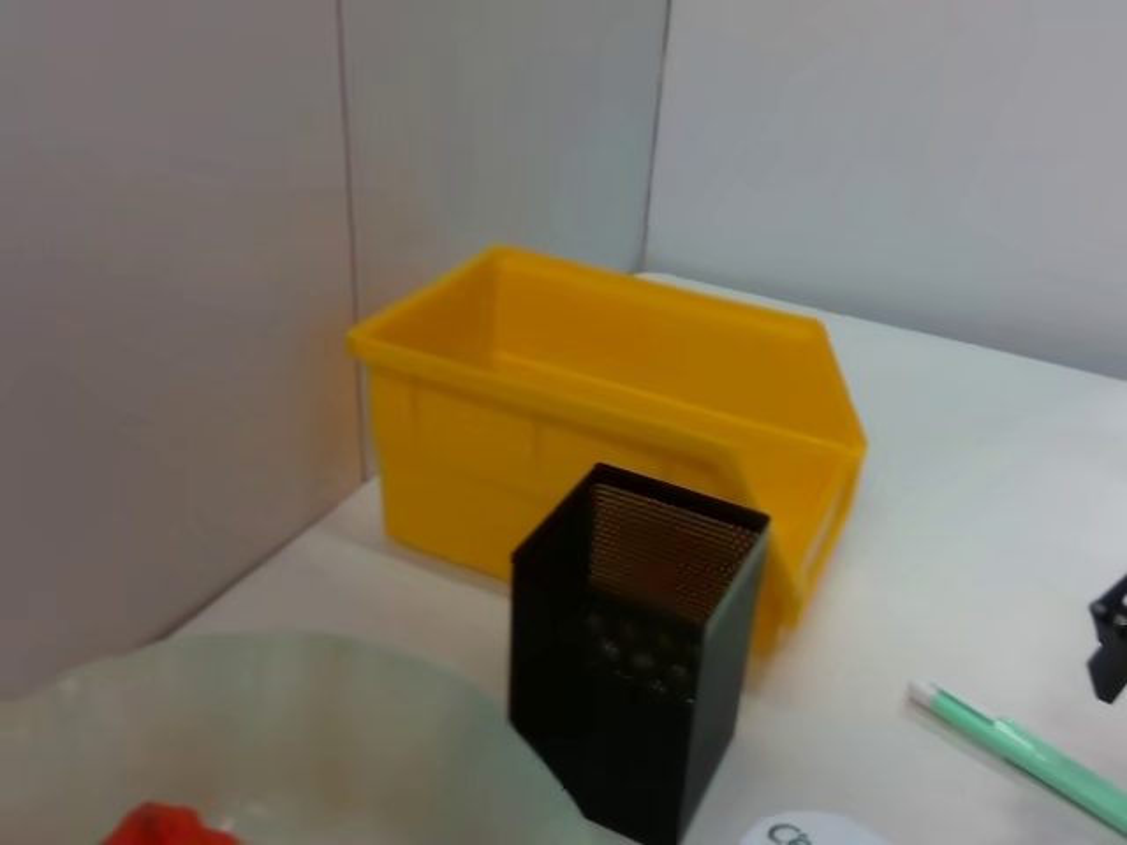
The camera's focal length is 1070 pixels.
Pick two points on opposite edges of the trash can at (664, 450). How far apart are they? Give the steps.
Physical size ≈ 25.7 cm
Edge pixels: (349, 337), (848, 516)
Size in pixels = √((848 - 349)² + (516 - 337)²) = 530 px
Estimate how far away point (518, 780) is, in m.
0.36
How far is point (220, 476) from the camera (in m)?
0.48
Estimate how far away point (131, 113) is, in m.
0.38
